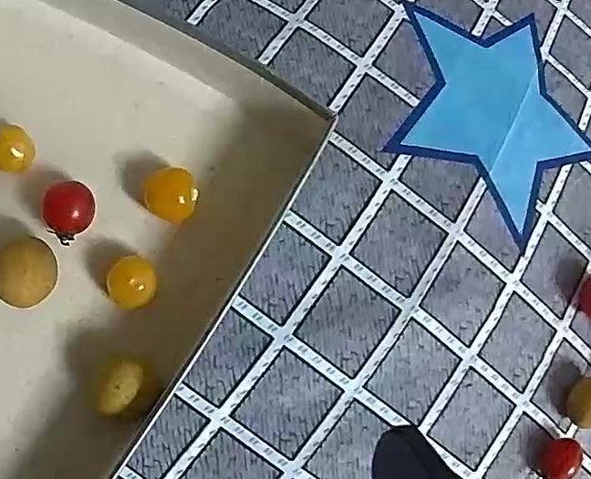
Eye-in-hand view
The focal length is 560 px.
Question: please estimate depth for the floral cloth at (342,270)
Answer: Not in frame

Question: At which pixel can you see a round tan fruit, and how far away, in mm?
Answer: (24,270), 190 mm

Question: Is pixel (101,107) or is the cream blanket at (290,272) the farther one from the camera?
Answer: Not in this picture

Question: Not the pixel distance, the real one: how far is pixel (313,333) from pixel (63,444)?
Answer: About 112 mm

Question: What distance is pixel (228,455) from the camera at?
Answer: About 217 mm

